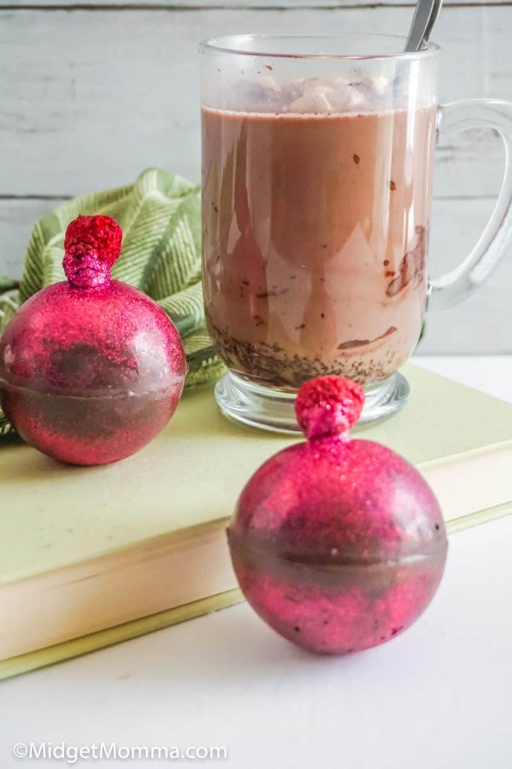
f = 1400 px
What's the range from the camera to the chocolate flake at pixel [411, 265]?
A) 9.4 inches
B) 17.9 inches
B
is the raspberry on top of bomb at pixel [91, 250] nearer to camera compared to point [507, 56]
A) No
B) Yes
B
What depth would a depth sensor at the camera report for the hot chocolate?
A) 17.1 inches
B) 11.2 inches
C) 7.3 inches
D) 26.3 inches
A
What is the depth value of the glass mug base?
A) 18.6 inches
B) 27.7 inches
A
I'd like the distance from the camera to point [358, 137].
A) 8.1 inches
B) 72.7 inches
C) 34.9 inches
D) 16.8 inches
D
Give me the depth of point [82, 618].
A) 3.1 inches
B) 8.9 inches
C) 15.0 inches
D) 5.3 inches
C
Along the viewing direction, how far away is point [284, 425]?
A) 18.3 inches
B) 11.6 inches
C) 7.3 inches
A
